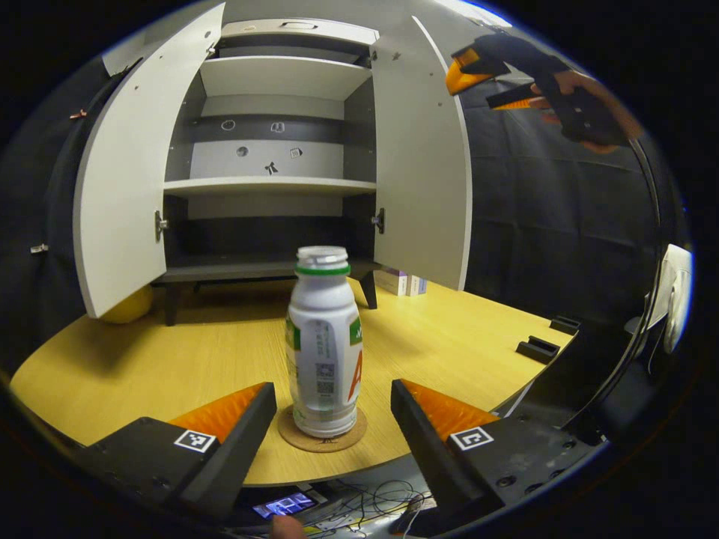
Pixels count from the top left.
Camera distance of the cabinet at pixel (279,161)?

26.4 inches

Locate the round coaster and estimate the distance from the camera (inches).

(321,445), 7.3 inches

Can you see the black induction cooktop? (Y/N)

N

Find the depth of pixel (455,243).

13.5 inches

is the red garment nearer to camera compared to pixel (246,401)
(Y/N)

I don't see any red garment in this image.

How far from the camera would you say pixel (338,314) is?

6.4 inches

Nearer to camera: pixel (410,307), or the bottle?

the bottle

